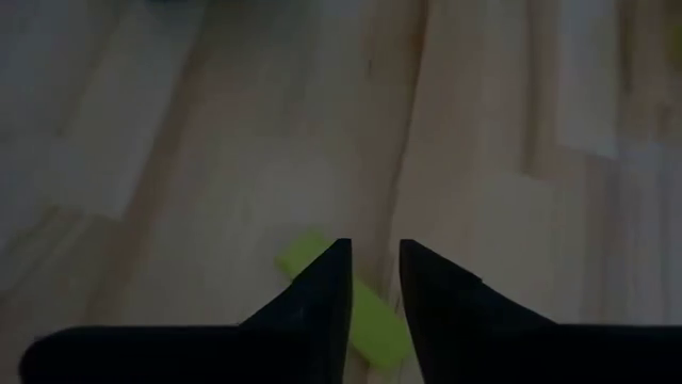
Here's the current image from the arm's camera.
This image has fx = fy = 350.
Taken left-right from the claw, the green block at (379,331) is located 6 millimeters to the right.
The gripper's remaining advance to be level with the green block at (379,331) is 32 millimeters.
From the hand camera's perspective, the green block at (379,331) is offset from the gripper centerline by 60 millimeters down.
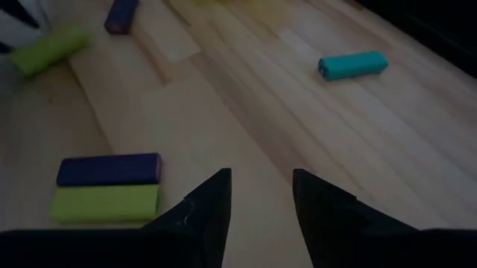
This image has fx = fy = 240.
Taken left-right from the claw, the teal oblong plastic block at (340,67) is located 99 millimeters to the right.
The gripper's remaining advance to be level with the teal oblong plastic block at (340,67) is 179 millimeters.
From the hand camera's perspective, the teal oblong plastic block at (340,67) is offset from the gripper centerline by 33 millimeters up.
